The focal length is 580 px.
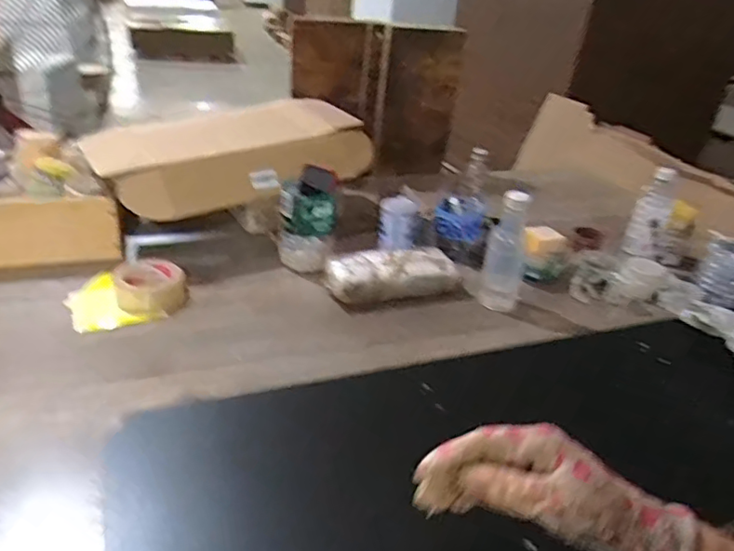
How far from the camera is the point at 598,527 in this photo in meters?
0.347

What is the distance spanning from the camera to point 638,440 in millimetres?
672

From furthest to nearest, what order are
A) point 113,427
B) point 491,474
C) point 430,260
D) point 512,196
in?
point 430,260
point 512,196
point 113,427
point 491,474

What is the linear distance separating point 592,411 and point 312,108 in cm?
91.8

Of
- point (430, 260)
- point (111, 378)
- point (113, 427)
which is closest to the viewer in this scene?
point (113, 427)

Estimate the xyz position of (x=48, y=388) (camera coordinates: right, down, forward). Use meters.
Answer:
(-0.416, 0.148, 0.777)

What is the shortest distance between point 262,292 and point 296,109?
1.546 ft

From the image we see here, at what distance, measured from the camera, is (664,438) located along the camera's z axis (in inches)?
26.26

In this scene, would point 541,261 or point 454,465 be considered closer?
point 454,465

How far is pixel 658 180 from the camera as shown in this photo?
4.108 feet

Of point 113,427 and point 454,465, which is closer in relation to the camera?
point 454,465

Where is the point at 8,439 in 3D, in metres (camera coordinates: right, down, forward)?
(-0.415, 0.191, 0.691)

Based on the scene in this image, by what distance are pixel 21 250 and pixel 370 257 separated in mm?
626

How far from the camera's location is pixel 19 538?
602 mm

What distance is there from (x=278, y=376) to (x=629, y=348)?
0.484 m

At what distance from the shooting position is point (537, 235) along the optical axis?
1.170 m

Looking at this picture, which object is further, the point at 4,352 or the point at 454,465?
the point at 4,352

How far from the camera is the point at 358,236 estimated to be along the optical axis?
1365 millimetres

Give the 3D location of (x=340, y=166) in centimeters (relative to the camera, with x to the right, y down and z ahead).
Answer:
(-5.5, -22.8, 121.2)

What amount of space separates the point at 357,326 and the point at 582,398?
0.437 m

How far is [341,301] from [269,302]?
0.427 ft

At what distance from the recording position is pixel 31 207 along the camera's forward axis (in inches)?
40.30

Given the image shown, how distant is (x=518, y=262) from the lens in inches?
45.52
